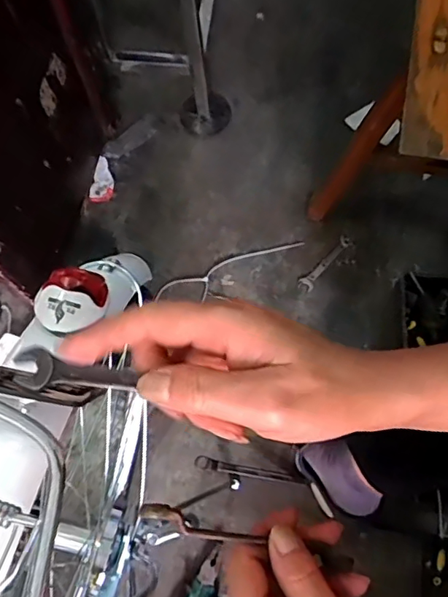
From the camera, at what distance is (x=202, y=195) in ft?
3.42

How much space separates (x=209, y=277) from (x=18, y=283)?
0.35m

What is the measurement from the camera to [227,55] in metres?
1.20

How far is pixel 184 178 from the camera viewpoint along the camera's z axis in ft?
3.49

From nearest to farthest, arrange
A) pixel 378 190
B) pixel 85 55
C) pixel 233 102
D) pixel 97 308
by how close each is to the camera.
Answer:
pixel 97 308
pixel 85 55
pixel 378 190
pixel 233 102

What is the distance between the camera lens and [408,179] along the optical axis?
102.0 centimetres

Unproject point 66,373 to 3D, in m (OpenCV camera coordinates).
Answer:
(-0.079, 0.038, 0.262)

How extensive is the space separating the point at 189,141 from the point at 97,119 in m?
0.19

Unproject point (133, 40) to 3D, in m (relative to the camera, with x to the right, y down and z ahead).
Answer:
(-0.185, -0.531, 1.108)

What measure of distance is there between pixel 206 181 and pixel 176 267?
184 mm

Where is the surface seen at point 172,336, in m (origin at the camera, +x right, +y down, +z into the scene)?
(-0.025, 0.019, 0.256)

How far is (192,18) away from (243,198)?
1.062 ft

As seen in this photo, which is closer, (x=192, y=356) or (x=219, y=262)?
(x=192, y=356)

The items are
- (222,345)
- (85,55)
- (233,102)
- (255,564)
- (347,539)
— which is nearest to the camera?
(222,345)

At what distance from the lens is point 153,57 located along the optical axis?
101.9cm

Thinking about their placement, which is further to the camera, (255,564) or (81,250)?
(81,250)

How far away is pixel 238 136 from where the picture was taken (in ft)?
3.66

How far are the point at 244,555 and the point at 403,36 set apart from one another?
4.319ft

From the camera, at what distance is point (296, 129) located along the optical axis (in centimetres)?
114.1

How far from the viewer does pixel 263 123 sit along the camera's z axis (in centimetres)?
114.7

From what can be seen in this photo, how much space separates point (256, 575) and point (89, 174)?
0.92 m

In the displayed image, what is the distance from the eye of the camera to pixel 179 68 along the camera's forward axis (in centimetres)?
101.7

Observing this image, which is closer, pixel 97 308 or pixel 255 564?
pixel 255 564
